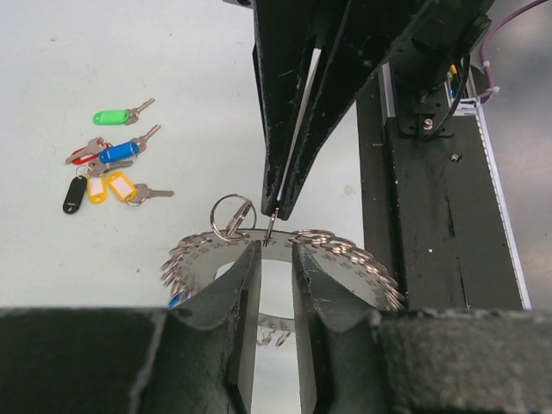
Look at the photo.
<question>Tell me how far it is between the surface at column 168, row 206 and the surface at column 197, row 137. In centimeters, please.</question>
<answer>Approximately 10.2 centimeters.</answer>
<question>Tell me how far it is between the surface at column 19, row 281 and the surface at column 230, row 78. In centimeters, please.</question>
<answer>Approximately 36.1 centimeters.</answer>
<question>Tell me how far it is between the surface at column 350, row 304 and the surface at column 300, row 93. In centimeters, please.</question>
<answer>Approximately 6.8 centimeters.</answer>
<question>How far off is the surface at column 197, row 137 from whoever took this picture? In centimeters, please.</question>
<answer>Looks like 43.9 centimeters.</answer>
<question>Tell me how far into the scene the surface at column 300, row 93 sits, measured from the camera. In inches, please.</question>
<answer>The camera is 4.3 inches from the surface at column 300, row 93.</answer>
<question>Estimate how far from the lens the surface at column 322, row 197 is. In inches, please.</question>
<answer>15.8 inches from the camera.</answer>
